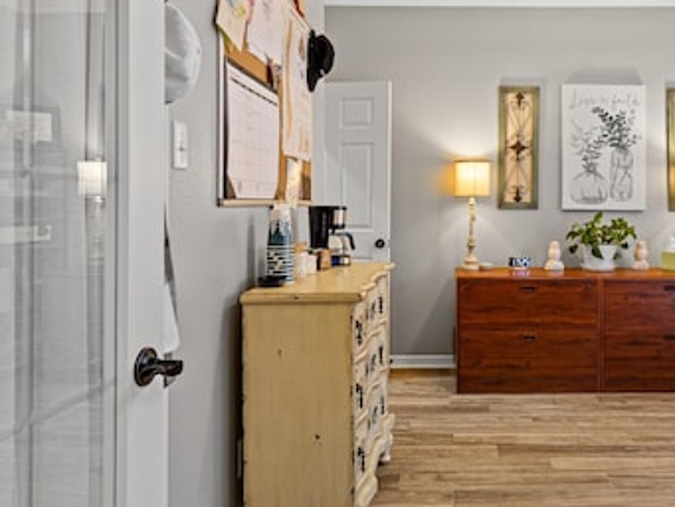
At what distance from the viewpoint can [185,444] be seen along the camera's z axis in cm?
196

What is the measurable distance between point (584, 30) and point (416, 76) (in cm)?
126

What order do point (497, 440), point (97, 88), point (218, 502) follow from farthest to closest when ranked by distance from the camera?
point (497, 440) → point (218, 502) → point (97, 88)

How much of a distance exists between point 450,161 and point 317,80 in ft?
5.38

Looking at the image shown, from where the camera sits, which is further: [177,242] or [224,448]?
[224,448]

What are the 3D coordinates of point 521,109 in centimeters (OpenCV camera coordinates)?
(132, -103, 469)

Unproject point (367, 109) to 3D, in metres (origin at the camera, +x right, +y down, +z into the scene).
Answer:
(0.21, -1.01, 4.75)

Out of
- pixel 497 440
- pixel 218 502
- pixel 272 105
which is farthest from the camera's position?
pixel 497 440

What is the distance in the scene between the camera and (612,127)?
4.55m

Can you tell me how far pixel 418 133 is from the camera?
15.8 ft

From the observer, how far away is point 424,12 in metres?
4.76

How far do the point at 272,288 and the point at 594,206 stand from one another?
10.0ft

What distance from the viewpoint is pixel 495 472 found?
3.03 m

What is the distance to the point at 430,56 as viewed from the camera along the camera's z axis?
4.78m

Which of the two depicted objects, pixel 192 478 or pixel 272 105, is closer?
pixel 192 478

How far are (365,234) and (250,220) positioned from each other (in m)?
2.34

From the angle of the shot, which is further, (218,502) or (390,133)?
(390,133)

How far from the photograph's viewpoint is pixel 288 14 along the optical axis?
9.47 ft

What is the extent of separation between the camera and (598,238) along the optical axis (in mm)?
4392

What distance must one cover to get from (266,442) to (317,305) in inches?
18.3

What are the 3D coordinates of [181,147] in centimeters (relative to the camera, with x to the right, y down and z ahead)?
(-40, -28, 186)

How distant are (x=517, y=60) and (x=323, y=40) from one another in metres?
1.91

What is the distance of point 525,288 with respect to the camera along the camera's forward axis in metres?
4.20
